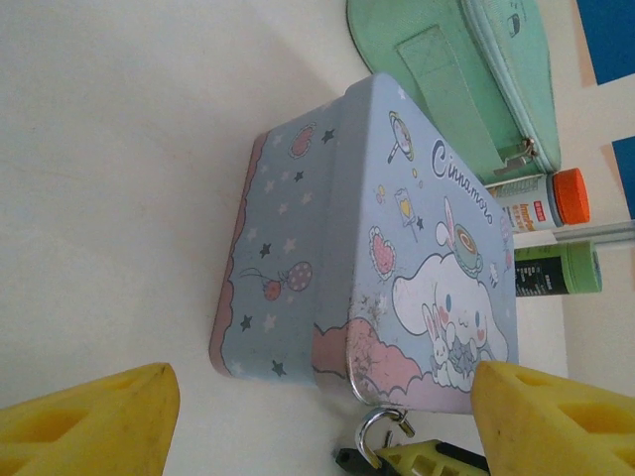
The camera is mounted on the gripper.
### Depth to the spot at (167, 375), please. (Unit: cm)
Roughly 8.9 centimetres.

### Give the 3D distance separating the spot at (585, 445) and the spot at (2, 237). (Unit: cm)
Roughly 15.1 centimetres.

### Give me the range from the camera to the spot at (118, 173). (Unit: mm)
Roughly 147 millimetres.

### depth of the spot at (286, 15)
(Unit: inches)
Roughly 9.4 inches.

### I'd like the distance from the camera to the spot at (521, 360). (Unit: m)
Roughly 0.494 metres.

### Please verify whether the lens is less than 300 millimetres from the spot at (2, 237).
Yes.

